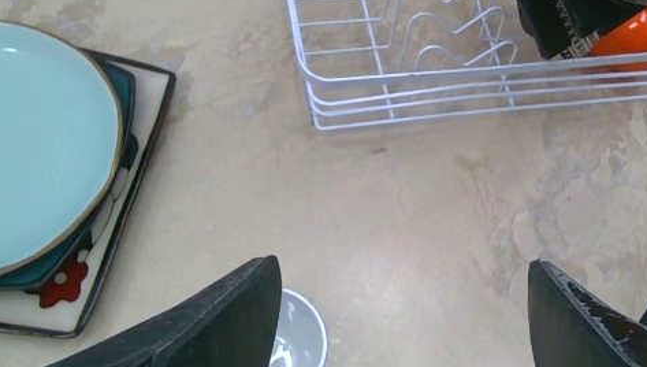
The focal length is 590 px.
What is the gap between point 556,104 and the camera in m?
0.53

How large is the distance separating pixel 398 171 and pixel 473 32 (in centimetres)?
17.2

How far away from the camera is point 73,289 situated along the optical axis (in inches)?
16.71

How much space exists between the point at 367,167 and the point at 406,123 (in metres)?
0.06

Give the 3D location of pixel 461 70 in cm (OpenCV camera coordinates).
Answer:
(12.5, -10.2, 52.0)

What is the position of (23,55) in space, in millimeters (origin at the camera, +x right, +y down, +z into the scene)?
(-212, -93, 467)

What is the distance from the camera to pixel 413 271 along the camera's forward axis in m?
0.46

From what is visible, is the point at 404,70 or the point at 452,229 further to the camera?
the point at 404,70

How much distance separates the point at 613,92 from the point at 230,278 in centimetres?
52.0

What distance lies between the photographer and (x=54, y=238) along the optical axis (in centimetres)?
40.8

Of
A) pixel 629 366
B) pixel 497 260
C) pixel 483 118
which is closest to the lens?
pixel 629 366

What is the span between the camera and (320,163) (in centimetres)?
49.2

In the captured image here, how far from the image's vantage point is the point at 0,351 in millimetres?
424

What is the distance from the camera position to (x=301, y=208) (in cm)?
47.5

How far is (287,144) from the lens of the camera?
19.60 inches

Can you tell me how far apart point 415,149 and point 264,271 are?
37.8cm

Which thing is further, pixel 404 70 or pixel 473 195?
pixel 404 70

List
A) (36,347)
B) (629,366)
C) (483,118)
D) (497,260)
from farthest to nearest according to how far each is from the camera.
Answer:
1. (483,118)
2. (497,260)
3. (36,347)
4. (629,366)

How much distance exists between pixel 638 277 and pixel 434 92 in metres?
0.24

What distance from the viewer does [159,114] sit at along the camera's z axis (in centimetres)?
48.0

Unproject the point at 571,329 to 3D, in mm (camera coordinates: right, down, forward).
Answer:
(43, 25, 97)

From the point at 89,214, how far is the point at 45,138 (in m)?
0.06

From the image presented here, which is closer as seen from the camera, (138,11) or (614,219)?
(614,219)
